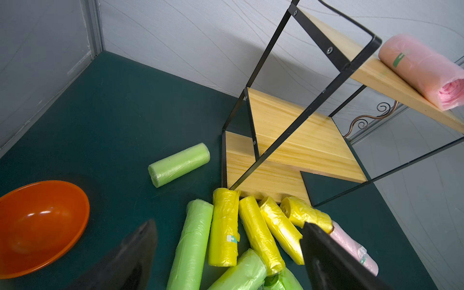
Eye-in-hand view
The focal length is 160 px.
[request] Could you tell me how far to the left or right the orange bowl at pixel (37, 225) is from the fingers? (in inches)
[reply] 11.2 in left or so.
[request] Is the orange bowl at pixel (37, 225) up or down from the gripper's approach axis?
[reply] It's down.
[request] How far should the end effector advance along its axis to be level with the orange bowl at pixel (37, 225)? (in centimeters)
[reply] Roughly 9.9 cm.
